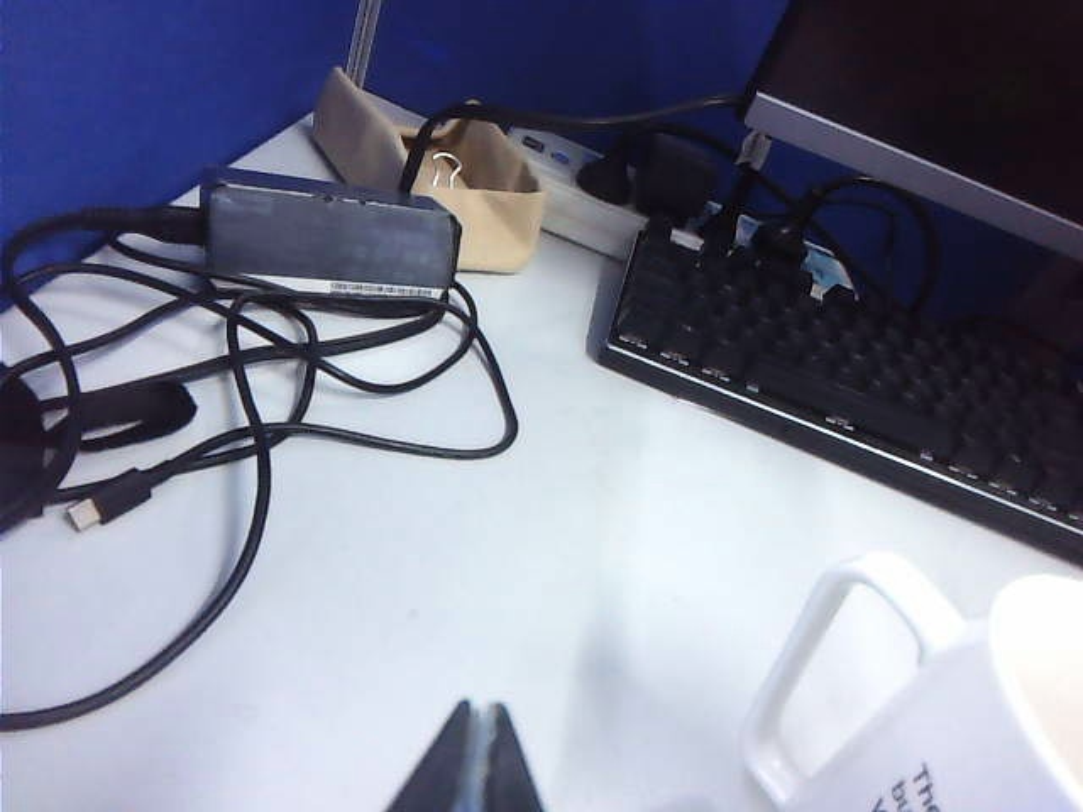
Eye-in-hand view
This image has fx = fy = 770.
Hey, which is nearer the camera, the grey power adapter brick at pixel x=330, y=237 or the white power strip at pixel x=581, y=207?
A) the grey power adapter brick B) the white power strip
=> A
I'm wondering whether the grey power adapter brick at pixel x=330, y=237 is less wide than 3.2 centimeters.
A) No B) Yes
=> A
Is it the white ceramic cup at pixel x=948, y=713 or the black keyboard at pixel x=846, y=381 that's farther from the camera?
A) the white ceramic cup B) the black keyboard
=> B
